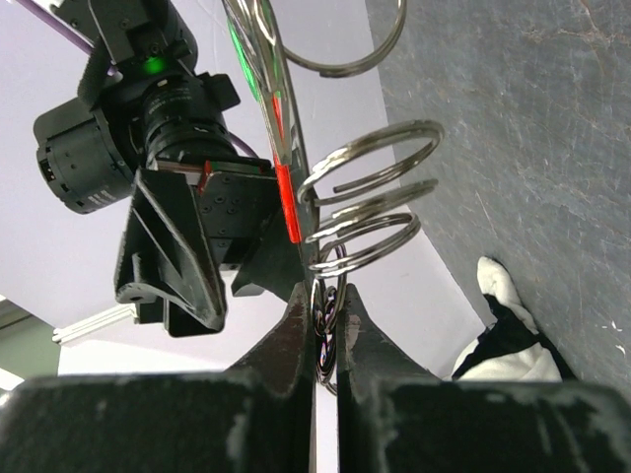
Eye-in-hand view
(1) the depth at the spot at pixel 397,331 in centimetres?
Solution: 85.9 cm
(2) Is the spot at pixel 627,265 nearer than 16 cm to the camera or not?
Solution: No
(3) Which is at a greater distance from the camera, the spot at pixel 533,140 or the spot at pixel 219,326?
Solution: The spot at pixel 533,140
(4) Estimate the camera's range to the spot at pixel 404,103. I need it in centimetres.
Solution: 70.7 cm
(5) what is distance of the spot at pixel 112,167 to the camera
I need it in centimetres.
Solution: 28.4 cm
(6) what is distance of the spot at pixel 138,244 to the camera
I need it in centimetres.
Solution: 22.7 cm
